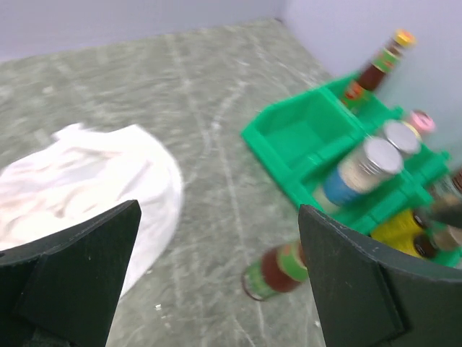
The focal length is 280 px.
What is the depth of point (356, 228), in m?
0.405
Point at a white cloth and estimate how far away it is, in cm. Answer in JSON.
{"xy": [90, 171], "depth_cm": 41.0}
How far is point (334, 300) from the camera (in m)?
0.098
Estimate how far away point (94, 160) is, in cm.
42.4
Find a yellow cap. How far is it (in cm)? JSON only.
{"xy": [405, 39], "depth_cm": 48.5}
